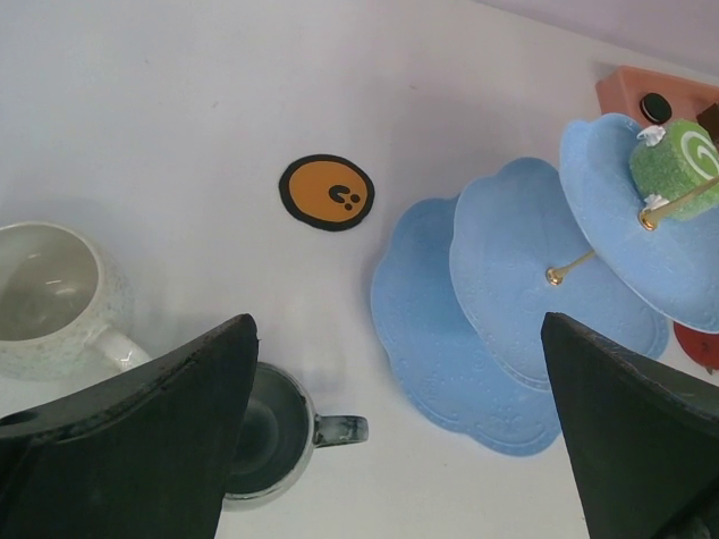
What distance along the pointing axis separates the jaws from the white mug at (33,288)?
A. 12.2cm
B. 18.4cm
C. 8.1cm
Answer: A.
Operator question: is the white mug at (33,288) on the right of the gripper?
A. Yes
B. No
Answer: B.
